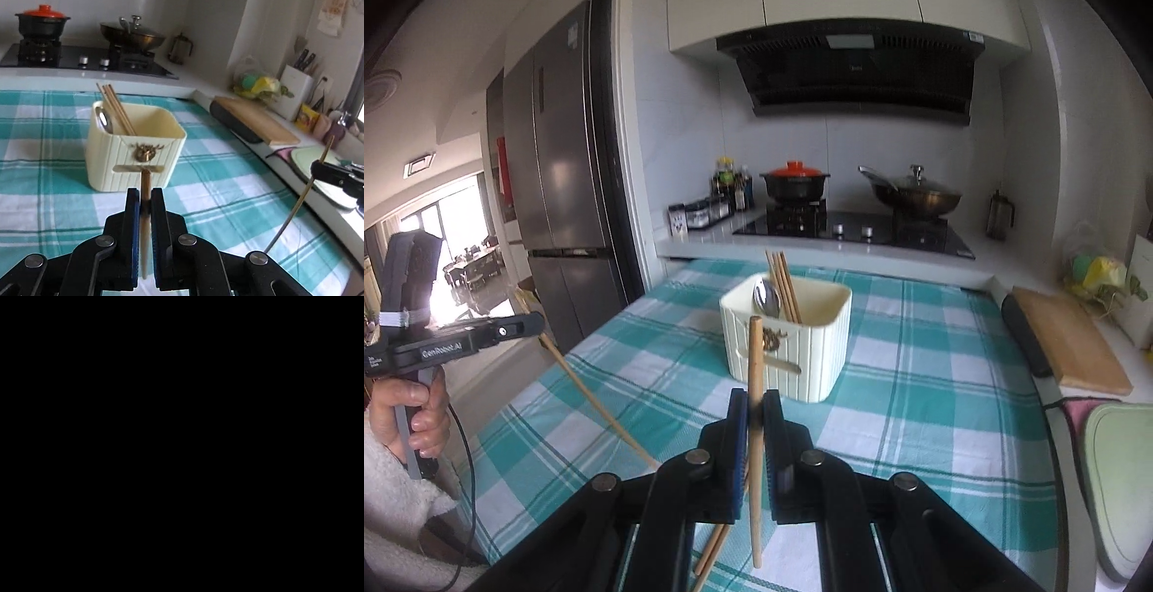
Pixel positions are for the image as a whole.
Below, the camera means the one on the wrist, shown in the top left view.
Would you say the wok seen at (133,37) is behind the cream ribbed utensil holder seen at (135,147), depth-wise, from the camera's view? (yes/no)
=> yes
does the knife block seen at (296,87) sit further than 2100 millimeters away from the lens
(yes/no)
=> no
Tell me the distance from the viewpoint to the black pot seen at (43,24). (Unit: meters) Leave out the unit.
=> 0.670
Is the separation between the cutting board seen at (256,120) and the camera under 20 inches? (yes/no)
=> no
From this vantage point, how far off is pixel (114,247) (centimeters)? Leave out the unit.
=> 7.2
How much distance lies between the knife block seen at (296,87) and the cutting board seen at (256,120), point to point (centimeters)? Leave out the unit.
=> 40.9
